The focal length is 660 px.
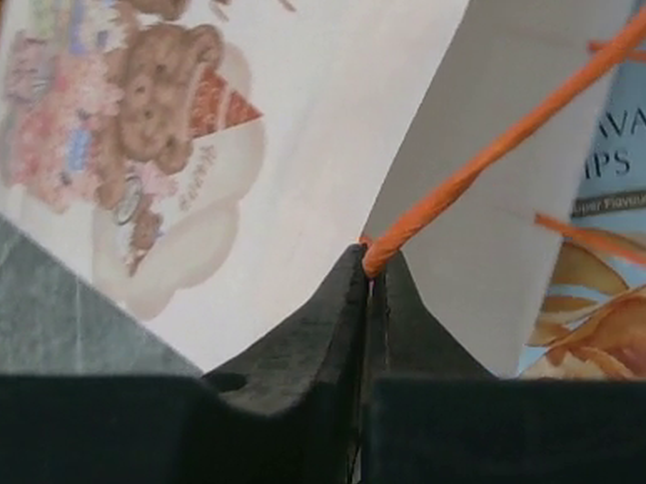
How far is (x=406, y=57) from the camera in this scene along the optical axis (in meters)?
0.191

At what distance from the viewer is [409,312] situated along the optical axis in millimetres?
103

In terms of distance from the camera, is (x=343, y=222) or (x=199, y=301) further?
(x=199, y=301)

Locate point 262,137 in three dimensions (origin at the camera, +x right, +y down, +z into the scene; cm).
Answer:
(-2.1, -3.7, 23.6)

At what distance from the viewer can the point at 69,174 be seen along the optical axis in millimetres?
301

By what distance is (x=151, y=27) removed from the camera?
270mm

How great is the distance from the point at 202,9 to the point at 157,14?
25mm

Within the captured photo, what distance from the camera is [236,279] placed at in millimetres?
242

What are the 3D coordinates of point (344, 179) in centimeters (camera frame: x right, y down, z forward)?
(0.7, -2.0, 21.0)

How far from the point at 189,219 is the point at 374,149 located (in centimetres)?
8.9

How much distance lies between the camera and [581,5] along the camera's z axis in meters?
0.252

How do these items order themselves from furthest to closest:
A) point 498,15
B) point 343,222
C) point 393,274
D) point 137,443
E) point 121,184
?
point 121,184 > point 498,15 > point 343,222 > point 393,274 > point 137,443

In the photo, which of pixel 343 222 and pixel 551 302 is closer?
pixel 343 222

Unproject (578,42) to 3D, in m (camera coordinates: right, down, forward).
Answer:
(0.105, -0.082, 0.256)

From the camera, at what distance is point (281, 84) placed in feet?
0.752

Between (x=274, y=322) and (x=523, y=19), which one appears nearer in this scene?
(x=274, y=322)

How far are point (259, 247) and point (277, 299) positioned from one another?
0.80 inches

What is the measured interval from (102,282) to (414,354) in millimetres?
224

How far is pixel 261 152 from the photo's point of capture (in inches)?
9.32

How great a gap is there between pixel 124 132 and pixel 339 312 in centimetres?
20.3

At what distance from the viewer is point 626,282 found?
0.279m

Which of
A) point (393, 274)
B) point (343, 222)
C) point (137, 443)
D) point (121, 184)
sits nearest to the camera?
point (137, 443)

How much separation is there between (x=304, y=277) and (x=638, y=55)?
0.575 feet
